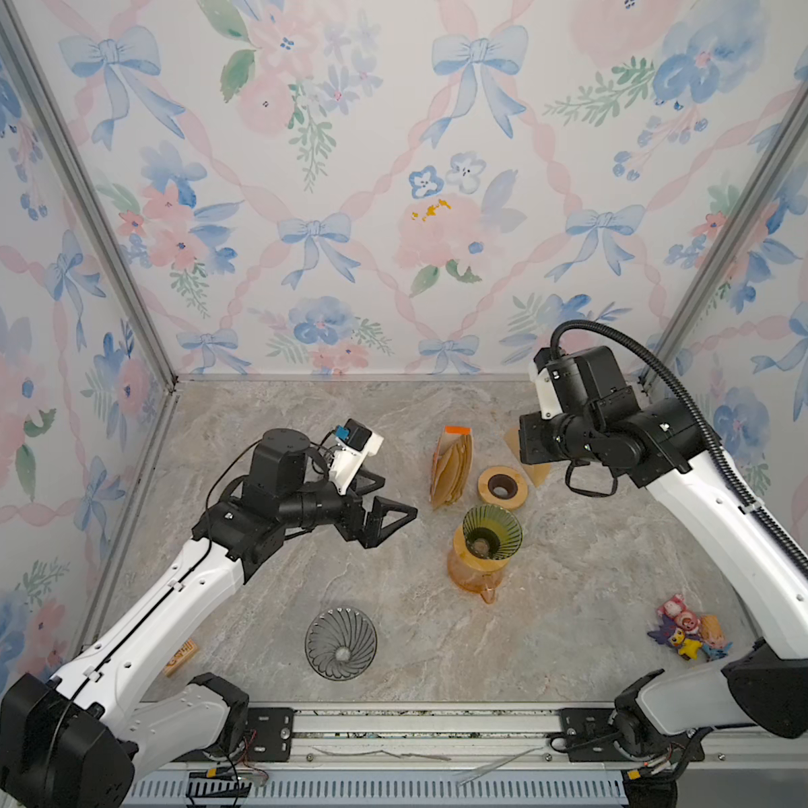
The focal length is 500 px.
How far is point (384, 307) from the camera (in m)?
1.139
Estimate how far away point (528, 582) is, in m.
0.917
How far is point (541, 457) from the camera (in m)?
0.649
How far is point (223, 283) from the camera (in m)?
1.089
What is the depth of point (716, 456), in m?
0.450
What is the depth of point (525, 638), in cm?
85.3
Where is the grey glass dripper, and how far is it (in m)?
(339, 637), 0.818 m
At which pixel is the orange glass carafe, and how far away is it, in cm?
(487, 582), 91.9 cm
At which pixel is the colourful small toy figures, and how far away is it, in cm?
(680, 627), 83.8 cm
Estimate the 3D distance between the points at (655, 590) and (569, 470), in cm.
44.7
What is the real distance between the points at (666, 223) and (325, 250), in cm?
67.5
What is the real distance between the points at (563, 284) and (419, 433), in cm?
45.0
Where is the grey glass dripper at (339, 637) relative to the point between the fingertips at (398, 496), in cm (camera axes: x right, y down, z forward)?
-9.3, 24.3, 9.3
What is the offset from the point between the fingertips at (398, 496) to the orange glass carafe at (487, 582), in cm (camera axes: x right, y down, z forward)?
17.0, 18.2, 19.4
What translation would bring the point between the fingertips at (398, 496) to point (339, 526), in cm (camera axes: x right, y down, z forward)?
-8.0, 3.2, -5.8
